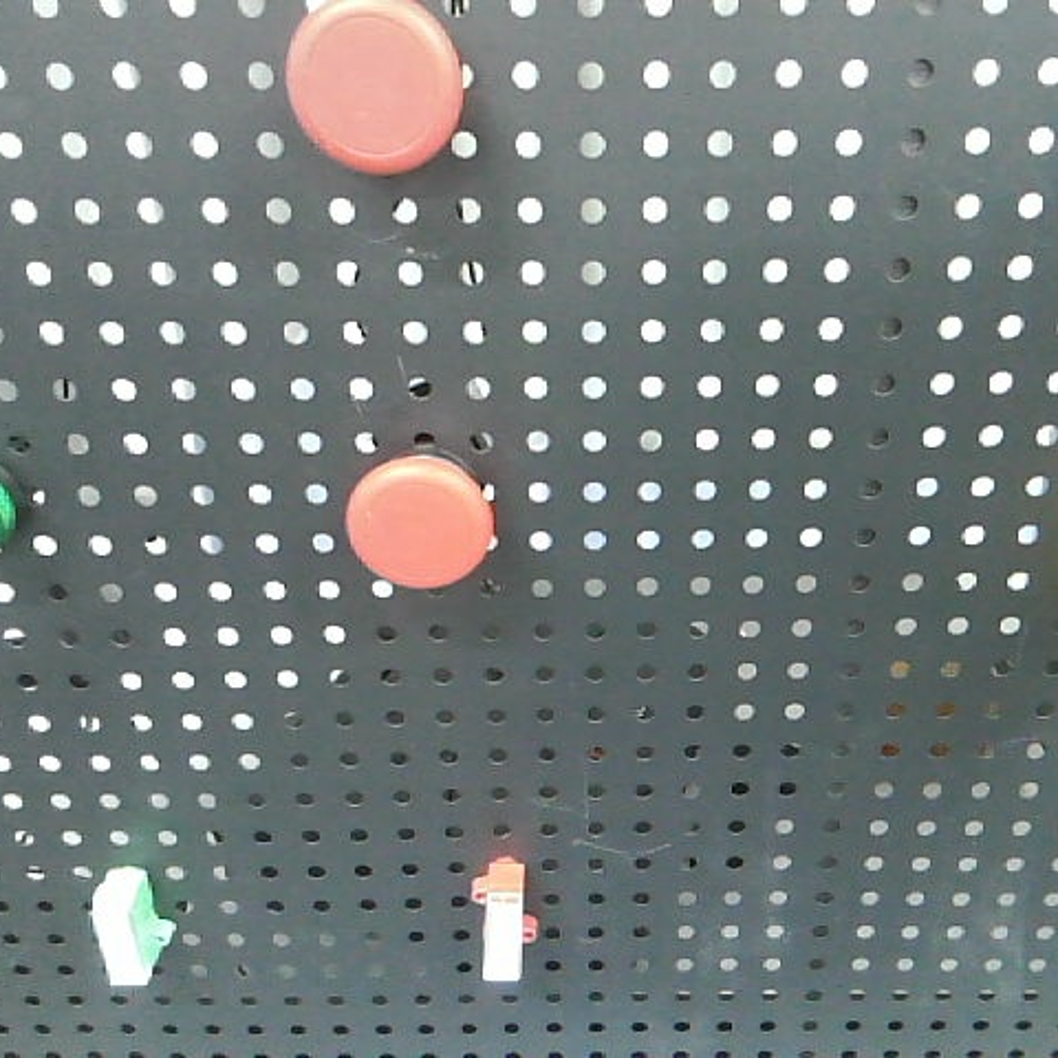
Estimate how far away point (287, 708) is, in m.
0.34
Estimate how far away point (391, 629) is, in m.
0.33
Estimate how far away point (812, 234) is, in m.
0.28
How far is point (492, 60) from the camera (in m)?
0.26
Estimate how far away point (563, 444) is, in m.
0.30
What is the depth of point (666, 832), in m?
0.37
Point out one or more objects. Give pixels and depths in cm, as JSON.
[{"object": "black perforated pegboard panel", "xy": [814, 375], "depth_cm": 29.4}]
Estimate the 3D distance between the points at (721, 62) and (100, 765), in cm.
28.3
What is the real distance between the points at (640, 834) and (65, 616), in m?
0.20
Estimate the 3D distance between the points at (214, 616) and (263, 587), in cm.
1.9
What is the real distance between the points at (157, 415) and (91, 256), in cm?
4.4
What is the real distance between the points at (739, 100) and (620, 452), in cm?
9.6
